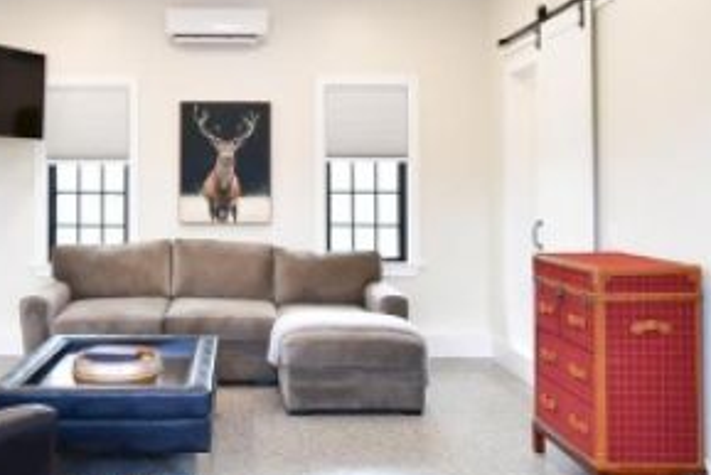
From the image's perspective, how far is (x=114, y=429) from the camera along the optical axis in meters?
3.21

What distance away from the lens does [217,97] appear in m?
5.97

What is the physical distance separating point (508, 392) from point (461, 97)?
234cm

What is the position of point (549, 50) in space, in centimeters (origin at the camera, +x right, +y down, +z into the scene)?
(118, -117, 491)

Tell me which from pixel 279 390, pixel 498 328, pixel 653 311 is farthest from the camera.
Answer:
pixel 498 328

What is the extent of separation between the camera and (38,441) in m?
2.32

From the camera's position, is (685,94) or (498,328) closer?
(685,94)

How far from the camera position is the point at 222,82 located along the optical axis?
235 inches

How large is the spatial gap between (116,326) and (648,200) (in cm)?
319

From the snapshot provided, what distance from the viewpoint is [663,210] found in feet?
12.4

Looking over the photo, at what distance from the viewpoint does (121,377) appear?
336 centimetres

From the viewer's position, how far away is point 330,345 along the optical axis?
15.0 ft

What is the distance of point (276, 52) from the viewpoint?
6.02 m

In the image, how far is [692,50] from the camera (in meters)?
3.49

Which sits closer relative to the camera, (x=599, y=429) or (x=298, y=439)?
(x=599, y=429)

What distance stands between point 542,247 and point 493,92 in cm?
159

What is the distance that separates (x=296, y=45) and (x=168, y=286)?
2.17 meters

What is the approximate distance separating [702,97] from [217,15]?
3.55 metres

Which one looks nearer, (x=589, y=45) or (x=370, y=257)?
(x=589, y=45)

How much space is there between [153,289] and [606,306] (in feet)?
11.2

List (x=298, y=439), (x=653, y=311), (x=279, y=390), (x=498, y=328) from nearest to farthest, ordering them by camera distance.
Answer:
(x=653, y=311) → (x=298, y=439) → (x=279, y=390) → (x=498, y=328)

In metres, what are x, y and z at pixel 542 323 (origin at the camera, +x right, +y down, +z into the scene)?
(0.89, 0.41, 3.99)

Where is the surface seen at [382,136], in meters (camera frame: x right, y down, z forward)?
(0.20, -0.82, 6.21)
